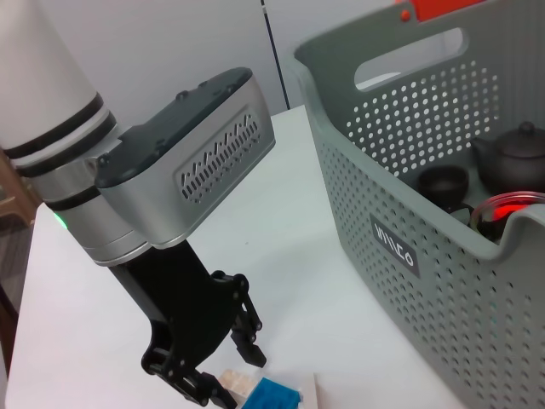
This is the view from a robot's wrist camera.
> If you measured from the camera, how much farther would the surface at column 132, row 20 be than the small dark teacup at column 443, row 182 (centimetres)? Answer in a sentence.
I'd say 33.8 cm.
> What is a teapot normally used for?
It is used for brewing and pouring tea.
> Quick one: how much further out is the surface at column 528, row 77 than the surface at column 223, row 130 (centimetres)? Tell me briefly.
Approximately 22.1 cm.
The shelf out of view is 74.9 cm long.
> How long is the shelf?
The shelf is 74.9 cm long.
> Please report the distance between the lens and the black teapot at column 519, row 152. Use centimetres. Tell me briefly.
Somewhere near 46.1 cm.
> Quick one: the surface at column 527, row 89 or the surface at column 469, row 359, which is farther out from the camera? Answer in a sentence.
The surface at column 527, row 89 is the more distant one.
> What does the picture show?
A robot gripper reaches down to a white surface beside a grey perforated basket with dark dishware inside.
